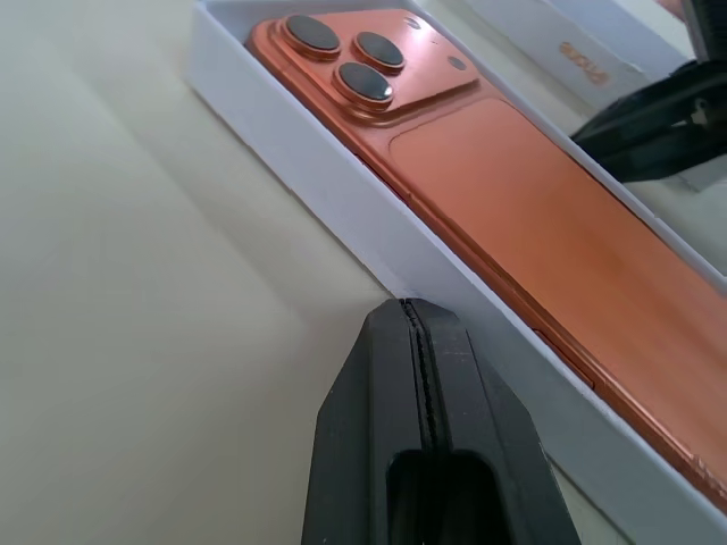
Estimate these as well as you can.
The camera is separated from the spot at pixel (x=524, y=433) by 6.1 cm.
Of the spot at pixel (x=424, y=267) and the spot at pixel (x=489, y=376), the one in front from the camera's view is the spot at pixel (x=489, y=376).
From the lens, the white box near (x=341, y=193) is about 9.9 cm away.
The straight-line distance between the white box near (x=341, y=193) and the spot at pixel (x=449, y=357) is 4.7 cm.
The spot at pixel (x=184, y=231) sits 9.7 cm from the camera.
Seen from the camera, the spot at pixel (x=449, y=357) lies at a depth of 6.9 cm.
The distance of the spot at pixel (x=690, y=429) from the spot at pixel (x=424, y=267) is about 6.4 cm.
